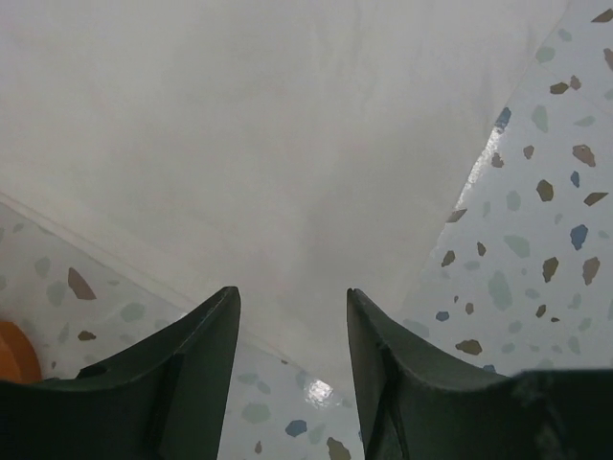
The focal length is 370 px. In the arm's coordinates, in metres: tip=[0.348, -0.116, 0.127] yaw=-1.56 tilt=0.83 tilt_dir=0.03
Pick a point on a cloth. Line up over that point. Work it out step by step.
Cloth: at (287, 144)
Where the gripper would land: (301, 265)
Error right in the image ~ -0.010 m
Error up in the image ~ 0.086 m
Image right, in the arm's axes = (cos(yaw), sin(yaw)) = (cos(-1.56), sin(-1.56)) = (0.011, -1.000)
Image up, in the arm's axes = (-sin(yaw), cos(yaw)) = (1.000, 0.011)
Move = error right * image right + error up * image up = -0.010 * (0.011, -1.000) + 0.086 * (1.000, 0.011) = (0.086, 0.011) m
Target = tip + move = (0.348, -0.116) + (0.086, 0.011) = (0.434, -0.105) m
Length of the move = sqrt(0.086**2 + 0.011**2) = 0.087 m
Lined up before the move (within 0.02 m)? 0.087 >= 0.02, so no
